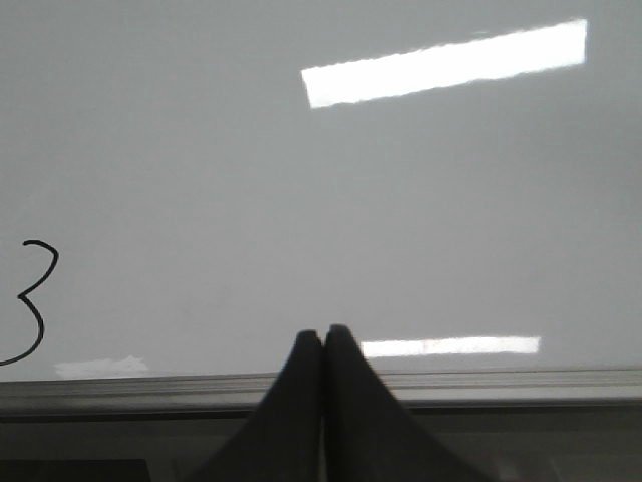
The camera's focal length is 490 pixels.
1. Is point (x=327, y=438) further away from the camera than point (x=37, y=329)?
no
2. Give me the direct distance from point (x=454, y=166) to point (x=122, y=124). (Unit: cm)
24.0
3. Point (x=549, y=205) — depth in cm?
29.7
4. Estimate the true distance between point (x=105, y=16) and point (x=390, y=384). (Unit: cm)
34.7
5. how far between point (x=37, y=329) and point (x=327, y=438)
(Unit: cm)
31.1
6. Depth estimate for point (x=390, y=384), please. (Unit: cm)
28.5
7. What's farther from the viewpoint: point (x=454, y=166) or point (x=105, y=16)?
point (x=105, y=16)
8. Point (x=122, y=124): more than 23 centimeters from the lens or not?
yes
